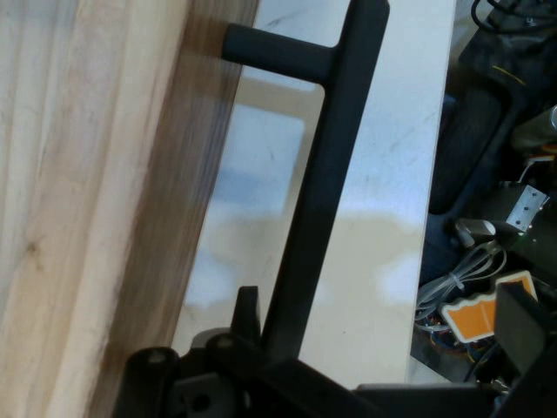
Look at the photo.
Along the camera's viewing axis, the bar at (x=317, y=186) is 178 mm out.
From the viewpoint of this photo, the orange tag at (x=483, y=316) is 954 mm away.
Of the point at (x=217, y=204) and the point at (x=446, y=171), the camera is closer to the point at (x=217, y=204).
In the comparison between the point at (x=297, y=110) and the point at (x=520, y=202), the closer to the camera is the point at (x=297, y=110).
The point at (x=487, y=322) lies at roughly 953 mm from the camera.
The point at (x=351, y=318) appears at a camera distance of 269 mm.
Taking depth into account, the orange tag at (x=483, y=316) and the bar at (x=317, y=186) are 876 mm apart.
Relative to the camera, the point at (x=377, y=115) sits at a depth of 260 mm.
